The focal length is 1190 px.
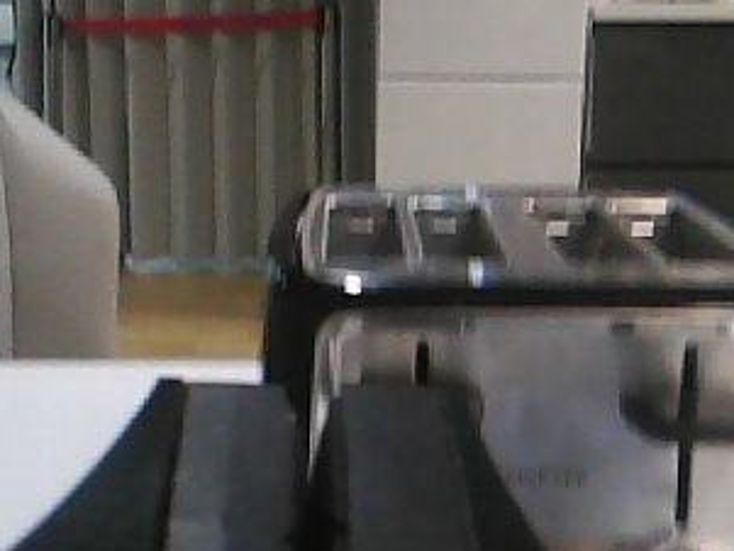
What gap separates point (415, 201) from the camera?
0.71 metres

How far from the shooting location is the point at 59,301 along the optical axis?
165.4 centimetres

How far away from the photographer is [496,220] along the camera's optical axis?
66.0 cm

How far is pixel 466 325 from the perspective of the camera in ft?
1.73

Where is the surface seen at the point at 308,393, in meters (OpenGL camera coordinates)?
(-0.026, -0.052, -0.527)

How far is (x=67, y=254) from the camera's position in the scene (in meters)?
1.64

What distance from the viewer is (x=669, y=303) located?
52.5cm

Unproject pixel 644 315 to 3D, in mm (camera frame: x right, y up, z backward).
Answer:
(119, -17, -524)

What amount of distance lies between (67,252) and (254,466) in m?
1.59

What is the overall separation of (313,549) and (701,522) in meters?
0.48

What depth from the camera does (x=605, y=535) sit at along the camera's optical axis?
1.787 ft

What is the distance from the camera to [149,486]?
0.10 m

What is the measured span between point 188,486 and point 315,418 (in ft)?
1.43

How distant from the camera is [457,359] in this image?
528 millimetres

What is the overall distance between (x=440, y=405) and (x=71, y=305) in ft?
5.24

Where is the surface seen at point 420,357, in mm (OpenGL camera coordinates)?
(23, -36, -528)
